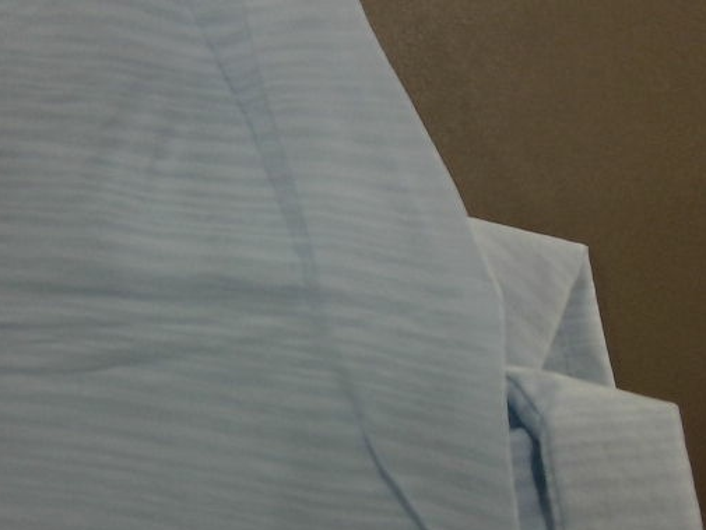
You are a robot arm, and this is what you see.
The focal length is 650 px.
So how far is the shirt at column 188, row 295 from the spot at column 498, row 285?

3.2 in

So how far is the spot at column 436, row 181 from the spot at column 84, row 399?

4.2 in

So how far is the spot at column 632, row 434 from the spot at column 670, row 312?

1.5 in

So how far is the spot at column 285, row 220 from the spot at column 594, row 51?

4.1 in

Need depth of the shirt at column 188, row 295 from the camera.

6.6 in

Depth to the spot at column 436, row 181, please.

6.8 in

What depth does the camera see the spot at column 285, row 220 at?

6.7 in

